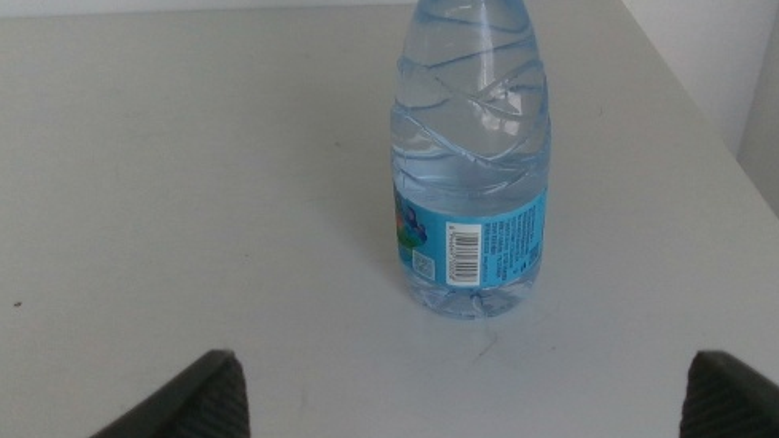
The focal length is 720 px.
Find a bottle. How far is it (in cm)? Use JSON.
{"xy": [470, 120], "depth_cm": 26.0}
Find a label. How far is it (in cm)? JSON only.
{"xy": [464, 252], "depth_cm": 28.8}
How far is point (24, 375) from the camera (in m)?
0.297
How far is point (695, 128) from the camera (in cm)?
46.0
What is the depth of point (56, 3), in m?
0.597
